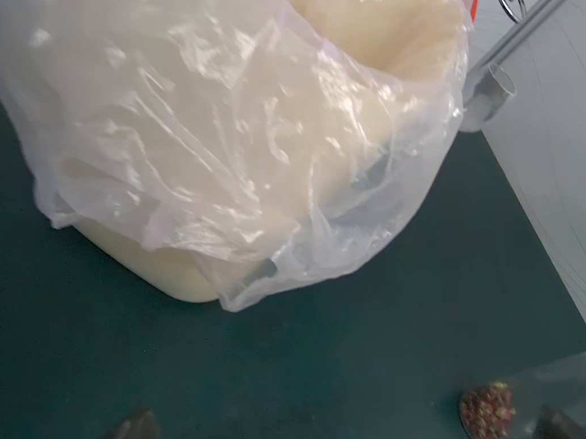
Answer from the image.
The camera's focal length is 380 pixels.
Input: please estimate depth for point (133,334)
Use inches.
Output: ~12 inches
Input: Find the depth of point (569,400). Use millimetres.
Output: ~319 millimetres
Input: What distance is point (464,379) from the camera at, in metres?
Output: ~0.44 metres
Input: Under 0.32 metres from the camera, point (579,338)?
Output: No
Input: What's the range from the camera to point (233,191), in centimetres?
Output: ~14 centimetres
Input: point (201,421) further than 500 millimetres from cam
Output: No
